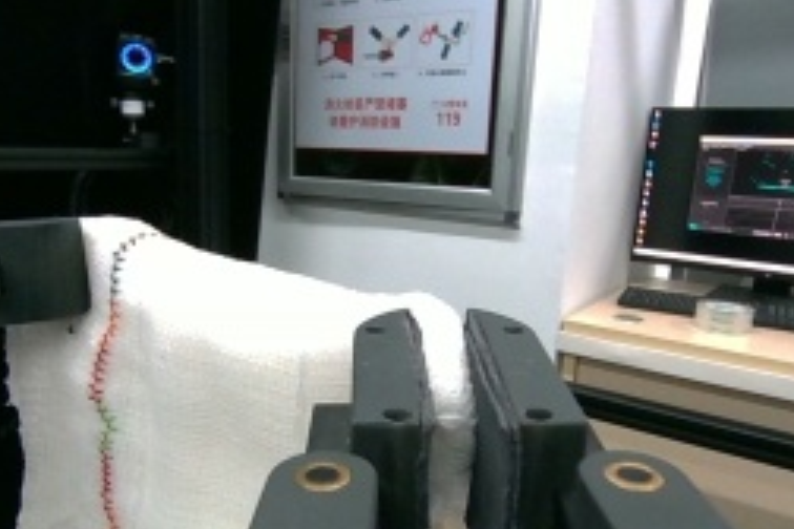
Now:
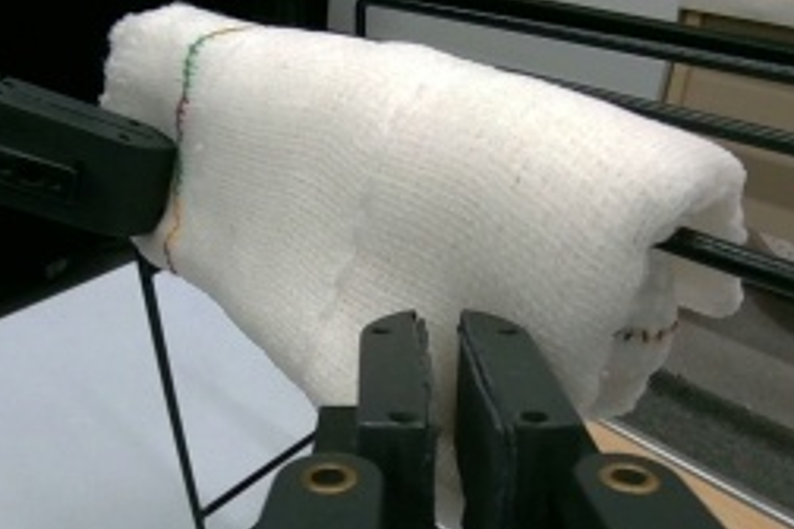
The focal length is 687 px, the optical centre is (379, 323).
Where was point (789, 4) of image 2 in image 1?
[643, 353]
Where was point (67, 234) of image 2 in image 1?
out of view
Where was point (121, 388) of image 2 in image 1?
out of view
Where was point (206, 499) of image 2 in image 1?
out of view
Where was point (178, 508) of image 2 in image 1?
out of view
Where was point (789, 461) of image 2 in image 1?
out of view
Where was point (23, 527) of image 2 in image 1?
out of view
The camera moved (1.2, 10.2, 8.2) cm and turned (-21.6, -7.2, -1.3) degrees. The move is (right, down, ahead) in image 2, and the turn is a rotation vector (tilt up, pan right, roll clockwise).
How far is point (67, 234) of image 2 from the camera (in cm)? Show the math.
Match in image 1: out of view, so can't triangulate
Depth by eye ≈ 162.7 cm
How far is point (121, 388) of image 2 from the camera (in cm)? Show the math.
Match in image 1: out of view, so can't triangulate
Depth by eye ≈ 46.4 cm
